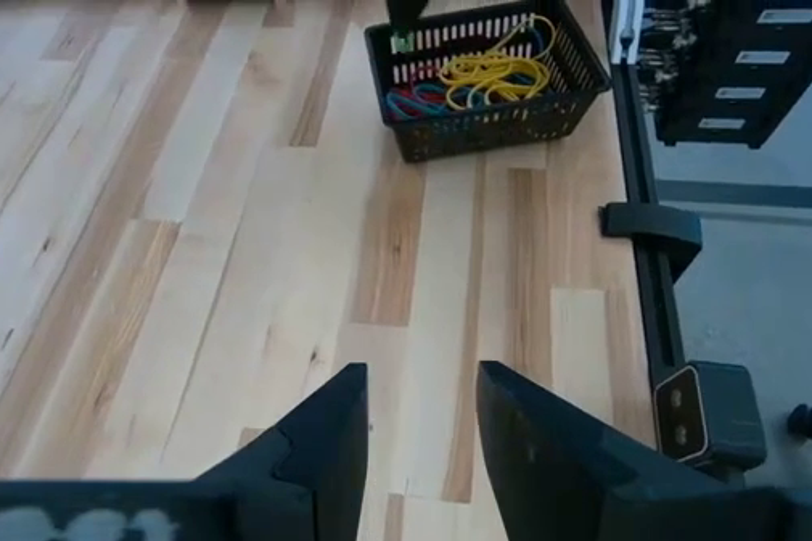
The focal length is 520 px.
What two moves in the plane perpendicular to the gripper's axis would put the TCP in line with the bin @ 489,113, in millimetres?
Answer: Right: 65mm and up: 51mm.
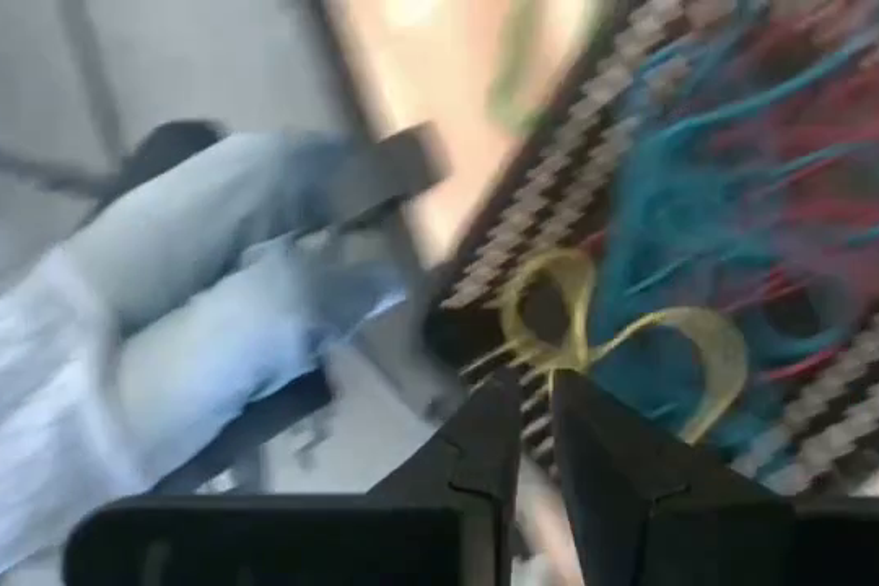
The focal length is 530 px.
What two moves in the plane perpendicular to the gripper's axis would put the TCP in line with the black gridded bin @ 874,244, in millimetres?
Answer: Right: 96mm and up: 18mm.
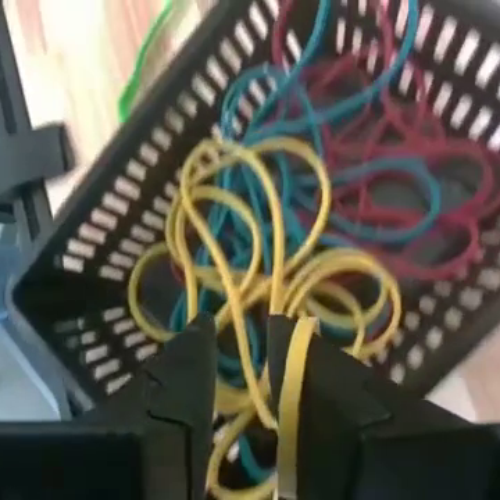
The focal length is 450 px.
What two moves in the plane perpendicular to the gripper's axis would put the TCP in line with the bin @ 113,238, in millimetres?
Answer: Left: 43mm and up: 2mm.
